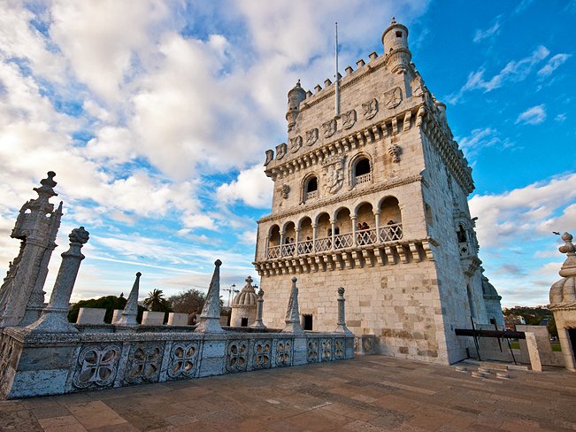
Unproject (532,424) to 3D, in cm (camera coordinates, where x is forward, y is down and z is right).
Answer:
(435, 336, 395)

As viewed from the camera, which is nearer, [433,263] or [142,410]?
[142,410]

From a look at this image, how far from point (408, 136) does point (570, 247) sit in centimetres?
899

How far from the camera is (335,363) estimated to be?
31.5 feet

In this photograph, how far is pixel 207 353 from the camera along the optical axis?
6.59 meters

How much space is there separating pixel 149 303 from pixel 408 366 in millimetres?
37827

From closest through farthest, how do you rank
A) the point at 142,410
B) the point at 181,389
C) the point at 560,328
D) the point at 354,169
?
the point at 142,410
the point at 181,389
the point at 560,328
the point at 354,169

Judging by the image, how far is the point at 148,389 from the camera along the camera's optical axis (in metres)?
5.19

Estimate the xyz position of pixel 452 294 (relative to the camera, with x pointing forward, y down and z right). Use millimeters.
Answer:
(14406, 4150, 8774)

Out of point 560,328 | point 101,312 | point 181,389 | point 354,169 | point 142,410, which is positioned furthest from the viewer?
point 354,169

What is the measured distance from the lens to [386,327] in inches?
530

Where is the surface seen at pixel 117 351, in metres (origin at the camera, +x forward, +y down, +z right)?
(5.26, 2.53, -3.19)

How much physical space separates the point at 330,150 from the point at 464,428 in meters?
17.4

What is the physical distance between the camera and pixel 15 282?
815 centimetres

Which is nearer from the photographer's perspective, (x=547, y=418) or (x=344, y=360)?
(x=547, y=418)

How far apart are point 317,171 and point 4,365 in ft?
58.6

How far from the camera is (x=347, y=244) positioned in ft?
52.9

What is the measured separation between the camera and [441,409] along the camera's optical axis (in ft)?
16.2

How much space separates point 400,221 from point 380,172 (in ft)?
10.6

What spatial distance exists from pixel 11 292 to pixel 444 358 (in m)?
15.5

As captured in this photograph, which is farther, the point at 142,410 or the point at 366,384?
the point at 366,384

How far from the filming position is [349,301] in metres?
15.2

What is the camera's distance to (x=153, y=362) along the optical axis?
5.73 m
